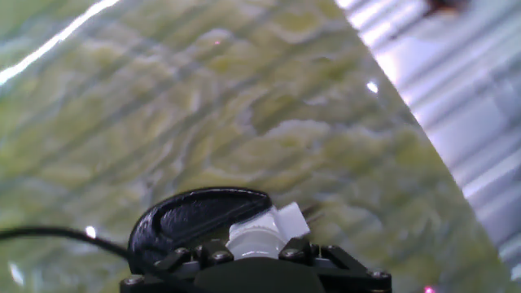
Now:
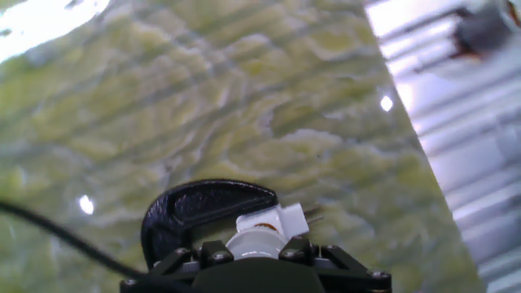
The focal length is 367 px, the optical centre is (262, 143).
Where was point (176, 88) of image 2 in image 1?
[143, 99]
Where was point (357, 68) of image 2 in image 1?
[333, 47]
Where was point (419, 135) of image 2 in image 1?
[411, 107]
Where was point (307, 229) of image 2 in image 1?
[306, 230]
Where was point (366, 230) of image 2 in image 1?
[372, 222]
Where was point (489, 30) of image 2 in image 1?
out of view
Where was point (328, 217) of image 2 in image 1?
[328, 214]
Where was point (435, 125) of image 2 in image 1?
[426, 94]
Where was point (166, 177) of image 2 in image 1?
[148, 193]
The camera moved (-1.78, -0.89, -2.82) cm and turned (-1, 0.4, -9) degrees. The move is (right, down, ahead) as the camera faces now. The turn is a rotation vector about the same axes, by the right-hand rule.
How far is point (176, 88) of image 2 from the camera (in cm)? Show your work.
Match in image 1: (143, 99)
Lens distortion: small
With the camera's turn undone = (143, 99) rotated by (1, -0.4, 9) degrees = (149, 74)
Parallax in x = 149 − 176 = -27 px
Pixels from centre = 149 − 262 = -113 px
Depth = (focal length × move right − pixels from centre × move ahead) ÷ parallax = (367 × (-1.78) − (-113) × (-2.82)) ÷ (-27) = (-653.26 − 318.66) ÷ (-27) = -971.92 ÷ (-27) = 36.0 cm
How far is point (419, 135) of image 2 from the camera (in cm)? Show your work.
Match in image 1: (411, 107)
Lens distortion: small
With the camera's turn undone = (411, 107) rotated by (1, -0.4, 9) degrees = (413, 124)
Parallax in y = 124 − 135 = -11 px
Pixels from centre = 124 − 143 = -19 px
Depth = (focal length × move down − pixels from centre × move ahead) ÷ parallax = (367 × (-0.89) − (-19) × (-2.82)) ÷ (-11) = (-326.63 − 53.58) ÷ (-11) = -380.21 ÷ (-11) = 34.6 cm
